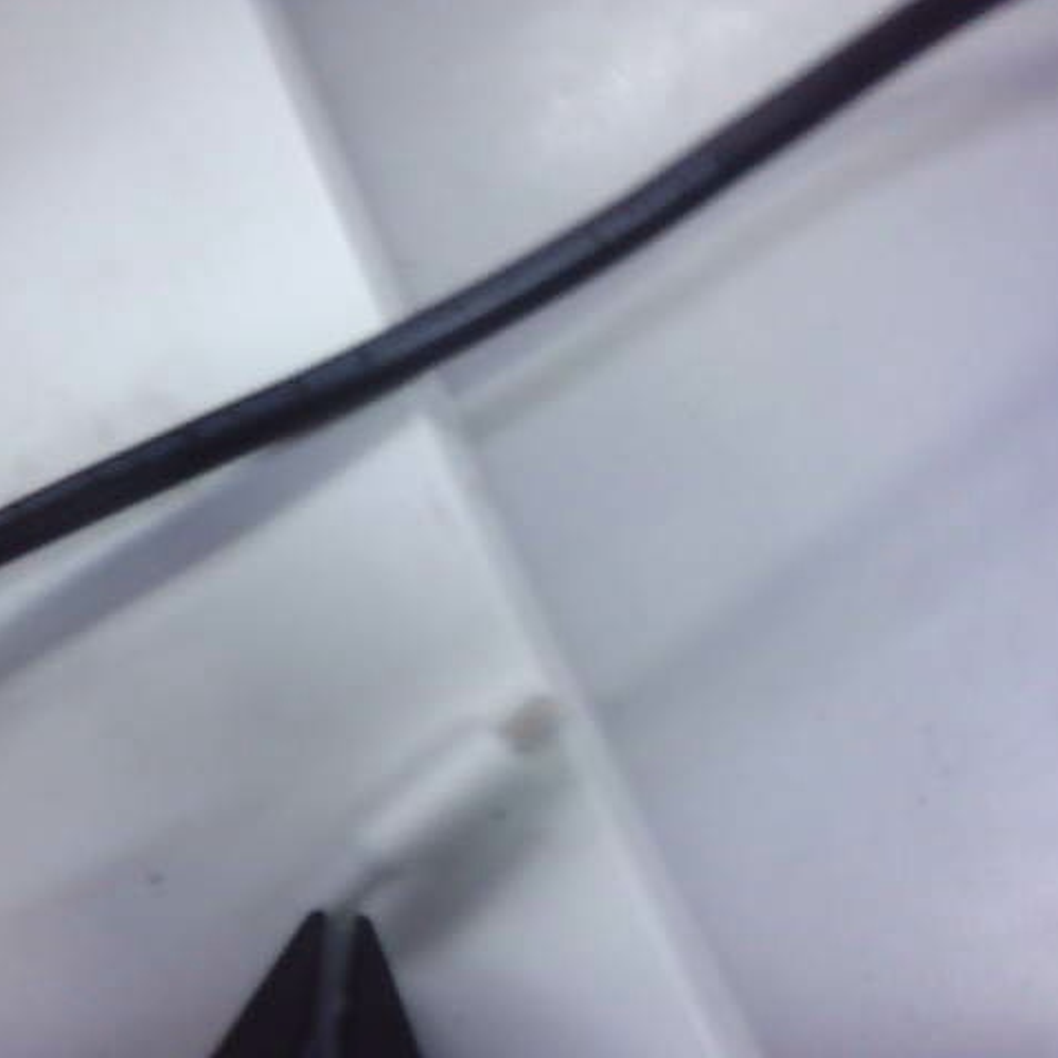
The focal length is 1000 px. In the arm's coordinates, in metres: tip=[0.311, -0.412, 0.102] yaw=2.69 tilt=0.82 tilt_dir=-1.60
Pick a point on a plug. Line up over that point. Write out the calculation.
Plug: pixel (453, 792)
Where the gripper would land: (410, 910)
Offset right in the picture ≈ 0.005 m
Offset up in the picture ≈ 0.012 m
Picture right, in the arm's axes = (cos(yaw), sin(yaw)) = (cos(2.69), sin(2.69)) = (-0.900, 0.436)
Picture up, in the arm's axes = (-sin(yaw), cos(yaw)) = (-0.436, -0.900)
Move = offset right × picture right + offset up × picture up = 0.005 × (-0.900, 0.436) + 0.012 × (-0.436, -0.900) = (-0.010, -0.009) m
Goal = tip + move = (0.311, -0.412) + (-0.010, -0.009) = (0.301, -0.421) m
Distance to move = √((-0.010)² + (-0.009)²) = 0.013 m
Lined up before moving (within 0.02 m)? 0.013 < 0.02, so yes
